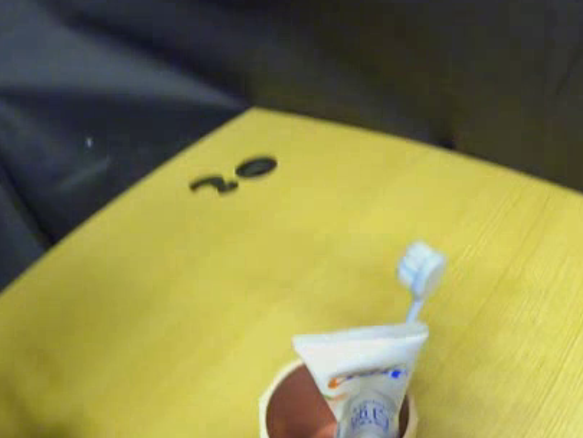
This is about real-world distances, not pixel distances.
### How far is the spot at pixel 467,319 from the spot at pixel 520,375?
7.1 centimetres

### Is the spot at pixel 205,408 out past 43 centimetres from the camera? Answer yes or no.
No

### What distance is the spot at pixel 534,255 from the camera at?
38.6 centimetres

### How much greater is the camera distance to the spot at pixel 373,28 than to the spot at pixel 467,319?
7.0 centimetres

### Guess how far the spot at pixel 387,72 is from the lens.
46.7 centimetres

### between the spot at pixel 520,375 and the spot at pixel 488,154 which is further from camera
The spot at pixel 488,154

